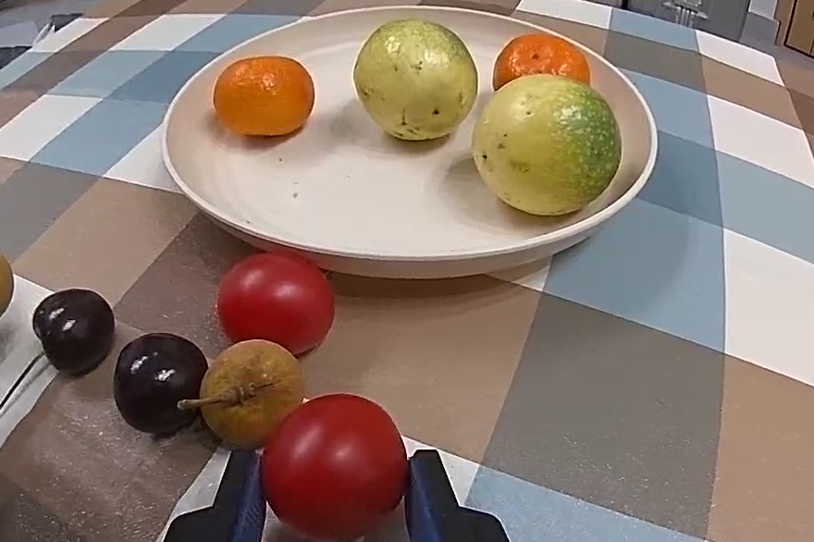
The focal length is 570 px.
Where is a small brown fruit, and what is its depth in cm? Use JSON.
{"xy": [252, 388], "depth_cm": 14.8}
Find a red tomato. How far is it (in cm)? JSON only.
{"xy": [334, 467], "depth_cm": 11.2}
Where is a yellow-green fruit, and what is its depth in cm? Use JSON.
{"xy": [545, 141], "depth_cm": 17.6}
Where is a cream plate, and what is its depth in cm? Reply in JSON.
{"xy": [339, 191], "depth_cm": 23.3}
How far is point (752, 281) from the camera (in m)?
0.186
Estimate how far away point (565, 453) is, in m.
0.154
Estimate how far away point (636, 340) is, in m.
0.176
